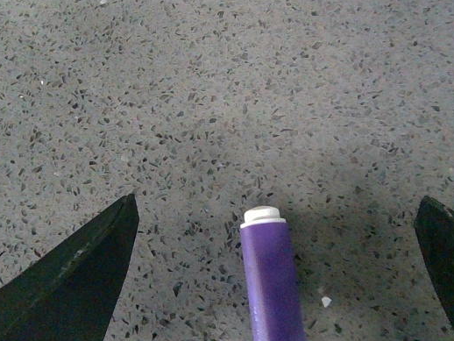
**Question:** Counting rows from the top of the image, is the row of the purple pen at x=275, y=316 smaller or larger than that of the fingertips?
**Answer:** larger

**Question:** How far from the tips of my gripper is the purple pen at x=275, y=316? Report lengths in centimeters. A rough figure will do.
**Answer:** 3

